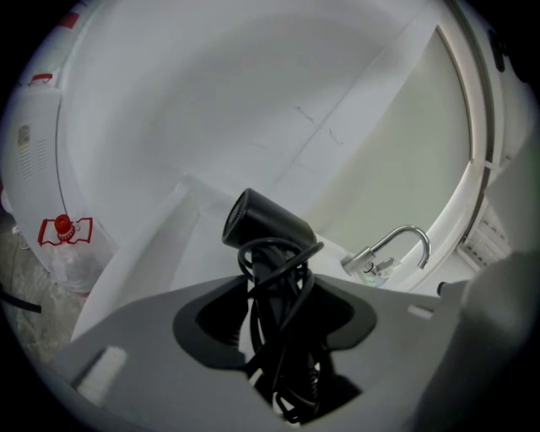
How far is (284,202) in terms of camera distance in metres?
0.28

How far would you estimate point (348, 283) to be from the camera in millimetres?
65

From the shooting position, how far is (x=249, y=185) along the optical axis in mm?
253

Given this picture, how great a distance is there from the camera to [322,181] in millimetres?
260

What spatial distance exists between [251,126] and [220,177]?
112mm

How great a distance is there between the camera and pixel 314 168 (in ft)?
0.80

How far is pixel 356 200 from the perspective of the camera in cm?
46.0

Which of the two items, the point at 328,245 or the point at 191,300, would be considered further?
the point at 328,245

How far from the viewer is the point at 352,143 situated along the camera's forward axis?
0.22 meters

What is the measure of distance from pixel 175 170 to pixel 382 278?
793 mm

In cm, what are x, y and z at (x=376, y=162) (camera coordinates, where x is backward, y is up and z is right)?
(-38.1, 20.1, 40.0)

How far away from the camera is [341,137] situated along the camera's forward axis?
0.697 feet

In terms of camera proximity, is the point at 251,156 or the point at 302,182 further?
the point at 302,182

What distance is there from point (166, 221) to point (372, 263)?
1.766 ft

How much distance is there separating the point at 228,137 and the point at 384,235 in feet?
3.02

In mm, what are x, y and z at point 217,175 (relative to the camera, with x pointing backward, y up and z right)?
(-234, 79, -106)

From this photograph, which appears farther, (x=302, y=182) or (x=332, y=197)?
(x=332, y=197)

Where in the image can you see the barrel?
(265, 225)
